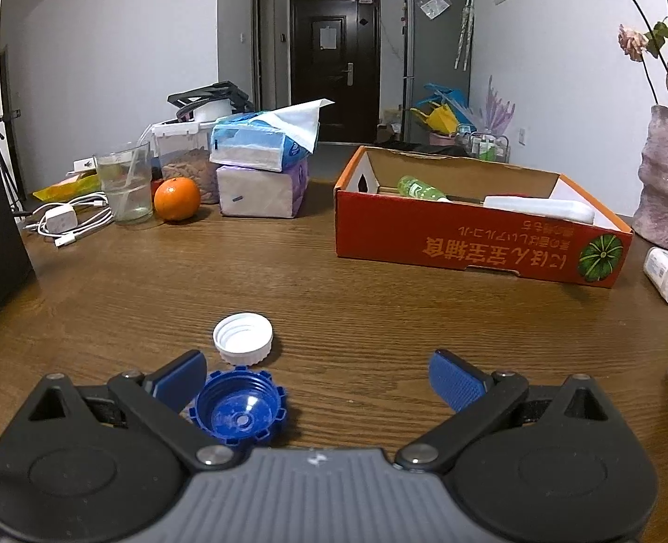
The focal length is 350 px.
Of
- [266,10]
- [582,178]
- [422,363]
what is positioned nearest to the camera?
[422,363]

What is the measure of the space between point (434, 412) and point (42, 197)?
0.702 meters

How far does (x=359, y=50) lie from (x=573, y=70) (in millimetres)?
3508

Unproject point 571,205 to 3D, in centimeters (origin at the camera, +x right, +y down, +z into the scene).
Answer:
(19.4, -5.2, 23.5)

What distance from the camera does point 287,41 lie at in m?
3.762

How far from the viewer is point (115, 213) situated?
0.409 m

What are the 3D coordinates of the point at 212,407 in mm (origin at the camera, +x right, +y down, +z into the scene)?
(-68, 78, 180)

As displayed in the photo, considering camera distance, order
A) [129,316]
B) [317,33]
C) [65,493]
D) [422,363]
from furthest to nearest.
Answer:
[317,33] > [129,316] > [422,363] > [65,493]

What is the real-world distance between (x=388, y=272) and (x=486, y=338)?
0.114 meters

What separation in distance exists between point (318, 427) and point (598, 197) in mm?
1235

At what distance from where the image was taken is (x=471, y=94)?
2.423 metres

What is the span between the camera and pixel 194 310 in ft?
0.885

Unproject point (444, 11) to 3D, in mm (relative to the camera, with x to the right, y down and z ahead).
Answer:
(916, -2079, 2144)

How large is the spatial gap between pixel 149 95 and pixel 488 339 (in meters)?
2.951

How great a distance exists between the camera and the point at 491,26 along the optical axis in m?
1.791

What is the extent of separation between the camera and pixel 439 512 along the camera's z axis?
44 mm

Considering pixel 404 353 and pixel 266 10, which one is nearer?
pixel 404 353

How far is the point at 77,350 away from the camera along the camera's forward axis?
216mm

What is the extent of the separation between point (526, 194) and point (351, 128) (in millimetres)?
4256

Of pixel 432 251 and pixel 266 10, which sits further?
pixel 266 10

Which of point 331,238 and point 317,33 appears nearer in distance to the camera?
point 331,238

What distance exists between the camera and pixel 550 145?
1270mm

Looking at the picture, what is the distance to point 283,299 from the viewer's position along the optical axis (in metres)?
0.285
